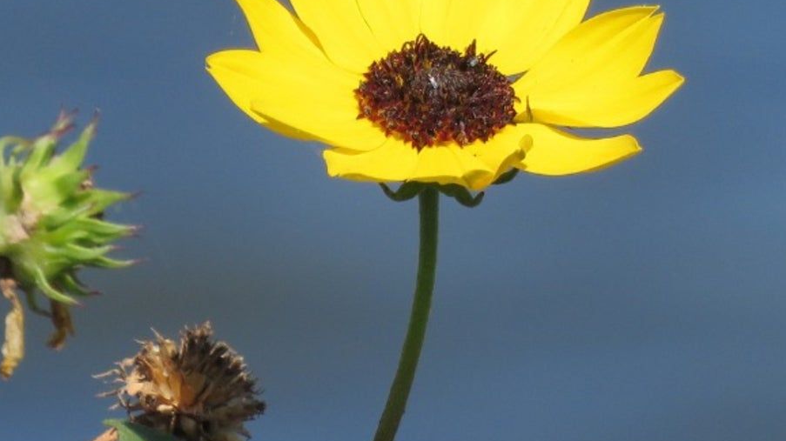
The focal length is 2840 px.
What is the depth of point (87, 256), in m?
0.378
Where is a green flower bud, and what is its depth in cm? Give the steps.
Position in the image: (46, 228)
Edge pixels: (7, 375), (63, 116)
Size in pixels = √((63 - 7)² + (375 - 116)²) = 265 px
Actual size ≈ 3.5 cm
Distance = focal length · actual size / size in pixels = 2840 · 3.5 / 265 = 37.5 cm
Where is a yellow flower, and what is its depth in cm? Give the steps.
Position in the image: (442, 54)
Edge pixels: (216, 54), (680, 83)
Size in pixels = √((680 - 216)² + (83 - 54)²) = 465 px
Actual size ≈ 6.7 cm
Distance = focal length · actual size / size in pixels = 2840 · 6.7 / 465 = 40.9 cm
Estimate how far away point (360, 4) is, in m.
0.424
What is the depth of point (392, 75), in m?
0.415
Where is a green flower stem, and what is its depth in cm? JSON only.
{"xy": [396, 388], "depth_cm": 36.4}
